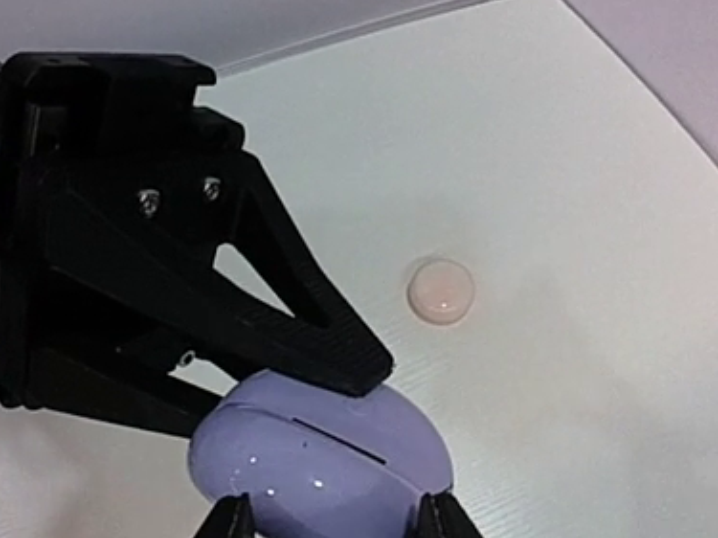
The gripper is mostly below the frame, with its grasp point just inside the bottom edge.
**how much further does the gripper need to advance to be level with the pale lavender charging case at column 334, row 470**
0.5 inches

